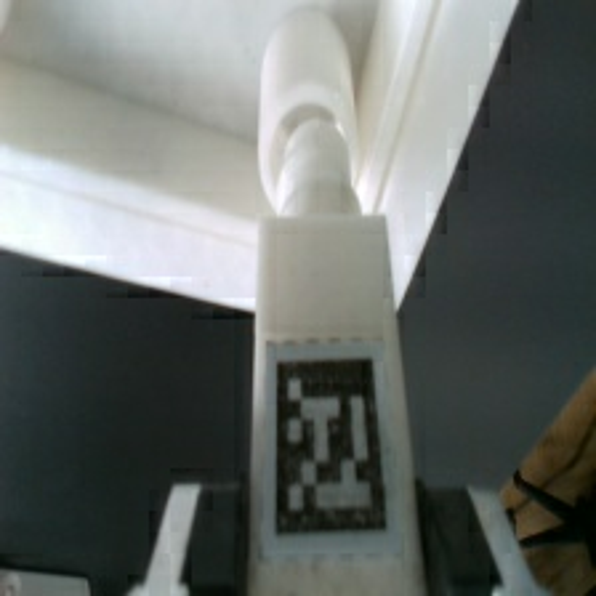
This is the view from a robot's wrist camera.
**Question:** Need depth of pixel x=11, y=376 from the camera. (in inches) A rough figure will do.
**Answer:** about 9 inches

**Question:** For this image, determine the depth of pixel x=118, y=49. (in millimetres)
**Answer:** about 147 millimetres

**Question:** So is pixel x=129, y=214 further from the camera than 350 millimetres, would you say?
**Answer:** nope

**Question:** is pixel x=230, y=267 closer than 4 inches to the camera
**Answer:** nope

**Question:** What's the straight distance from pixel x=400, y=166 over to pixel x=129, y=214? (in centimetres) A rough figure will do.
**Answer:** about 9 centimetres

